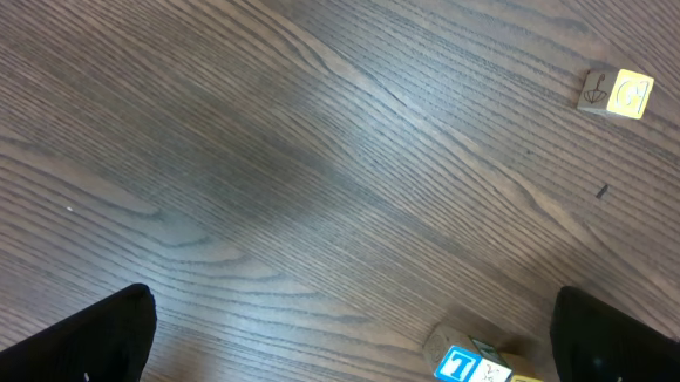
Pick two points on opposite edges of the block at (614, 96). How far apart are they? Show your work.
Actual size ≈ 3.3 cm
Edge pixels: (610, 115), (621, 69)
Size in pixels = √((621 - 610)² + (115 - 69)²) = 47 px
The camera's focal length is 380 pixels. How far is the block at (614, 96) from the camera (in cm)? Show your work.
Distance from the camera = focal length · actual size / size in pixels = 380 · 3.3 / 47 = 26.7 cm
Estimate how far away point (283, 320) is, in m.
0.303
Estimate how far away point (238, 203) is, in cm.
27.9
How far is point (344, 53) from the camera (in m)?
0.268
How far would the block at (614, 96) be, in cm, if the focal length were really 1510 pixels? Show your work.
Distance from the camera = focal length · actual size / size in pixels = 1510 · 3.3 / 47 = 106.0 cm
